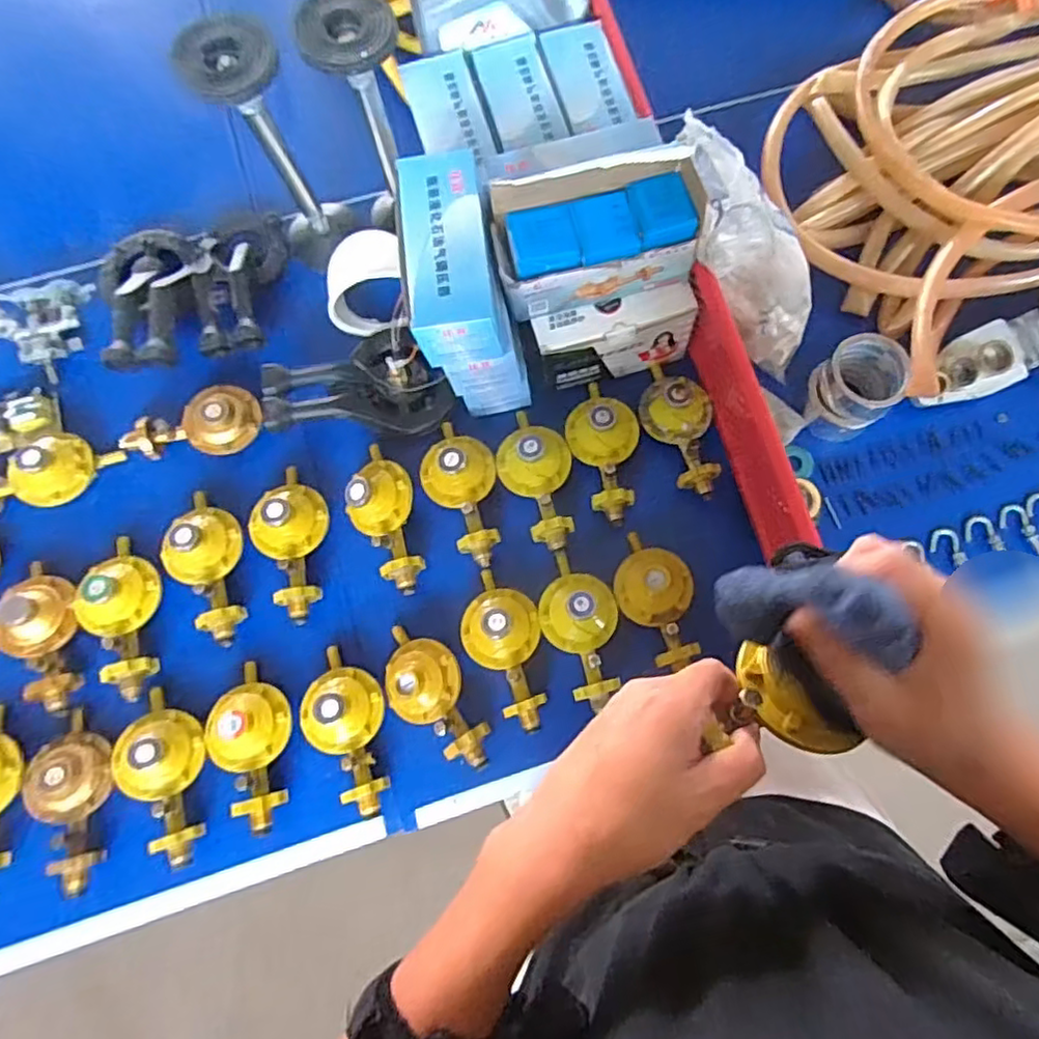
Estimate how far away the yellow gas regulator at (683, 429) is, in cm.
76.9
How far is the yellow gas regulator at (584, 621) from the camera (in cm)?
70.7
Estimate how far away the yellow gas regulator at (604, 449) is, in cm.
75.8
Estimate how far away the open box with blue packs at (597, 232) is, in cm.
65.9
